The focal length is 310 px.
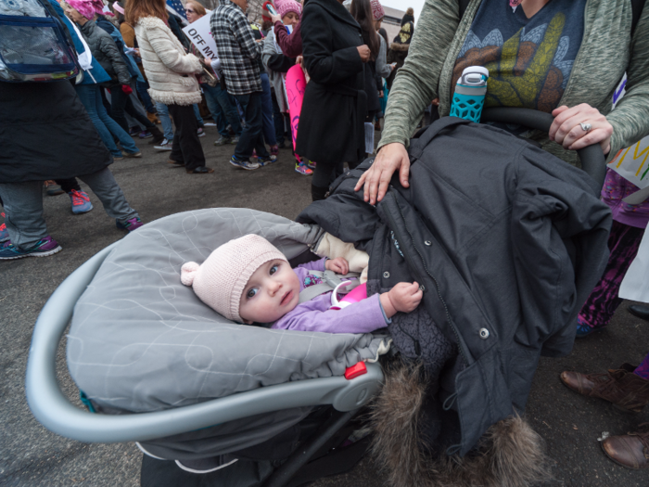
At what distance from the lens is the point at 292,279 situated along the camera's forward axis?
114 centimetres

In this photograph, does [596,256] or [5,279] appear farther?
[5,279]

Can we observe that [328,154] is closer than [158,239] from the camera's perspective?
No

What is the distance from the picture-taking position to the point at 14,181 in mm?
2109

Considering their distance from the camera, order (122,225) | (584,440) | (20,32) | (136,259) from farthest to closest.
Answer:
(122,225) > (20,32) > (584,440) > (136,259)

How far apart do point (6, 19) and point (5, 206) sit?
1.32m

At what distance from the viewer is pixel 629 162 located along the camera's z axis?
1.37 meters

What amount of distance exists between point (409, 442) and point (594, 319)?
1.69 metres

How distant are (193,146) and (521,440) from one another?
14.2ft

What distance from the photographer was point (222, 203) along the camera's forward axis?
3455 millimetres

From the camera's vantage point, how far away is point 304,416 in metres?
0.82

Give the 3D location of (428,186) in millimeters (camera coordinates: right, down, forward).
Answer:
(331, -179, 970)

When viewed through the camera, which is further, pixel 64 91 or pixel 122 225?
pixel 122 225

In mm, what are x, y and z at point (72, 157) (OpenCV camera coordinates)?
(-1821, -624, 2213)

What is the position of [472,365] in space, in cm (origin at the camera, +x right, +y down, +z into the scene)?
(36, 29, 74)

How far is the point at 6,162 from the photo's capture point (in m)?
2.06

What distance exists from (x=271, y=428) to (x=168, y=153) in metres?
5.38

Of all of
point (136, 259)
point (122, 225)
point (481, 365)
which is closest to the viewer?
point (481, 365)

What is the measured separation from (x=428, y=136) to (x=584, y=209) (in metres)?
0.55

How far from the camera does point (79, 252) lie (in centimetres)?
265

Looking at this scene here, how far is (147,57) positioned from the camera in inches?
132

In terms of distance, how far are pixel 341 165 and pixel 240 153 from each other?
2043 mm

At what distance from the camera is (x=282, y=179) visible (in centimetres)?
405
